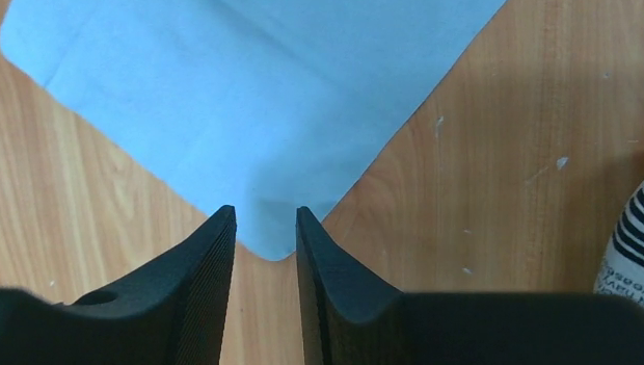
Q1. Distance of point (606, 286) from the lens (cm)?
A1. It's about 11.3 cm away.

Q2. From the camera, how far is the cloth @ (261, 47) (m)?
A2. About 0.148 m.

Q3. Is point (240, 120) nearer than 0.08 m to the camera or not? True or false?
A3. False.

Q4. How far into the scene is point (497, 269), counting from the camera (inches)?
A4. The depth is 6.4 in.

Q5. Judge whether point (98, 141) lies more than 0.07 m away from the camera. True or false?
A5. True.

